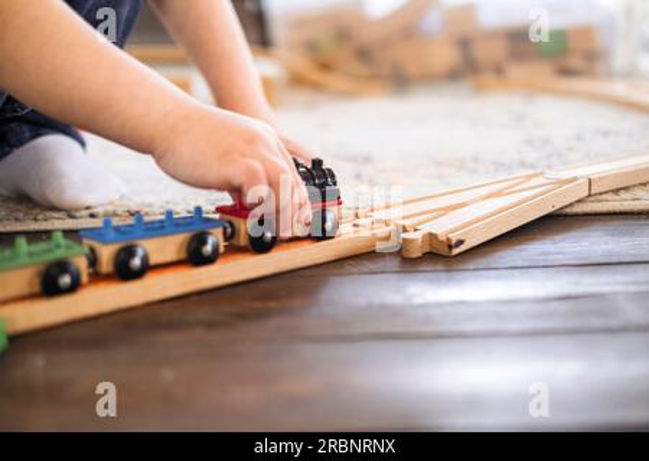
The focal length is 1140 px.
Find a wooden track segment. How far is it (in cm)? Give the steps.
Position in the image: (489, 219)
Edge pixels: (403, 249), (587, 185)
Size in the image = √((587 - 403)² + (249 - 185)²) = 195 px
Actual size ≈ 11.5 cm
Depth = focal length · actual size / size in the image = 1140 · 11.5 / 195 = 67.2 cm
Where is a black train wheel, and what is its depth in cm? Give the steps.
Position in the image: (61, 278)
Edge pixels: (41, 287), (78, 270)
Size in the image = √((78 - 41)² + (287 - 270)²) = 41 px
Actual size ≈ 2.0 cm
Depth = focal length · actual size / size in the image = 1140 · 2.0 / 41 = 55.6 cm
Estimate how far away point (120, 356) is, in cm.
53.0
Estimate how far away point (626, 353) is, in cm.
52.3
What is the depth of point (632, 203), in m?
0.731
